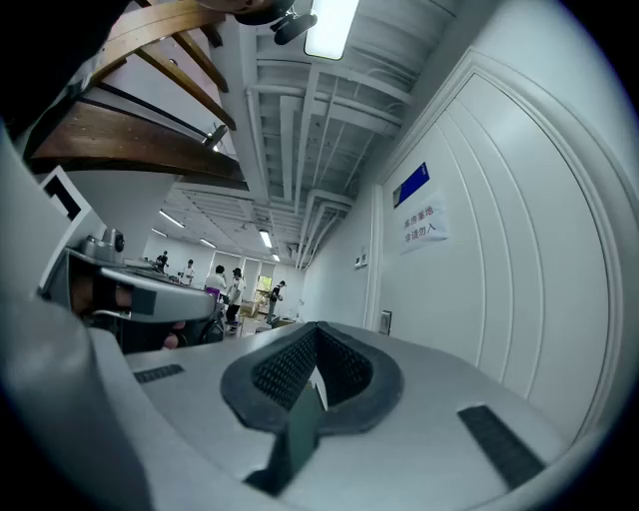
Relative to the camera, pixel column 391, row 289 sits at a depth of 0.70 metres.
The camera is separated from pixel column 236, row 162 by 1.39 metres.
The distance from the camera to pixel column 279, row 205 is 2.19 metres.
